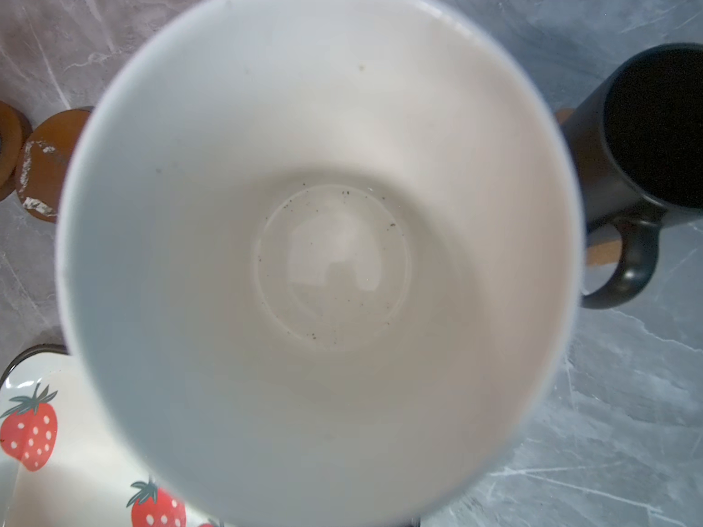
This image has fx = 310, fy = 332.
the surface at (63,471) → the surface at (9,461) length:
49 millimetres
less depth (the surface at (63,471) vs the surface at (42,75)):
the surface at (63,471)
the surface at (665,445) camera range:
229 millimetres
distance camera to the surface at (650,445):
230 millimetres
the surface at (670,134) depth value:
191 millimetres
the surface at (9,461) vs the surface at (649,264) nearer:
the surface at (649,264)
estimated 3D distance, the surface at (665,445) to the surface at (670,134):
195 millimetres
